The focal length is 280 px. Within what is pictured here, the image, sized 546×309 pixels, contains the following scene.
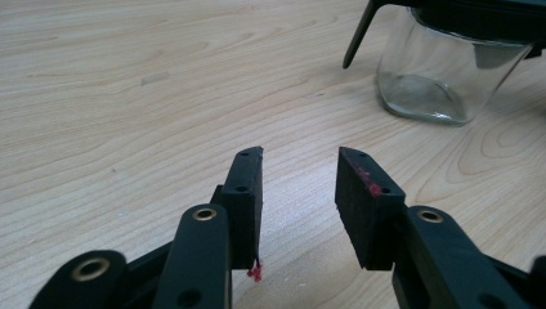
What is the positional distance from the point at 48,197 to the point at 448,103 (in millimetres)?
249

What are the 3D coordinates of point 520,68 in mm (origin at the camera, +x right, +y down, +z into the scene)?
(254, -88, 285)

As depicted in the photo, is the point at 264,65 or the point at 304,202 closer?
the point at 304,202

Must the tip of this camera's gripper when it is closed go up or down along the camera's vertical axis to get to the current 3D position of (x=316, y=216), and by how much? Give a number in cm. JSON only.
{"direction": "down", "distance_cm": 2.5}

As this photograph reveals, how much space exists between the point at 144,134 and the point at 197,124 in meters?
0.034

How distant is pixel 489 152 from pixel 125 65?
0.932 ft

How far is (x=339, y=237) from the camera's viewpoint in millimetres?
141

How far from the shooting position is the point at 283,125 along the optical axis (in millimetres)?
194

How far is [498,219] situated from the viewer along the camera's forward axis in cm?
15.7

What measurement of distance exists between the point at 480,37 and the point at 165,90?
0.205 meters

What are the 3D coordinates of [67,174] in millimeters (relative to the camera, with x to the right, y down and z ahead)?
(-113, 11, 152)

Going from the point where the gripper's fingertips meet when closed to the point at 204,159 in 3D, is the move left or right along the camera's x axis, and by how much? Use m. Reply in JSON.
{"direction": "left", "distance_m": 0.051}

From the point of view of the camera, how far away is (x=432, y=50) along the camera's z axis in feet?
0.560

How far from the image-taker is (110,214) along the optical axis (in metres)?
0.139

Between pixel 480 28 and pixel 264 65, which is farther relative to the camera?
pixel 264 65

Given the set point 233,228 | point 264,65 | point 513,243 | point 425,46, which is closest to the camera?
point 233,228

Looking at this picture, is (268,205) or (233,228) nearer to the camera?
(233,228)

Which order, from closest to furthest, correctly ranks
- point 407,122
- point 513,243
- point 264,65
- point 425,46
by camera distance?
point 513,243
point 425,46
point 407,122
point 264,65

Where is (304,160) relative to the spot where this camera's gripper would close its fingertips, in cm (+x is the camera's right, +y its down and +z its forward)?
(1.0, -0.4, 6.1)

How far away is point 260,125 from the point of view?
0.192m

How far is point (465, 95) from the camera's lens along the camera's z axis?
186mm

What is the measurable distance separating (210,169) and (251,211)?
94 mm

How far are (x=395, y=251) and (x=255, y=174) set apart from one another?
0.043 metres

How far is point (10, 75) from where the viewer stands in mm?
205

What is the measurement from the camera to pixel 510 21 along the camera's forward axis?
14.7 cm

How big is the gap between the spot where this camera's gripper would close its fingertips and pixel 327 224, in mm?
47

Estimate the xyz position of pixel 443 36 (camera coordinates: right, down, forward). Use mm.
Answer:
(99, -69, 161)
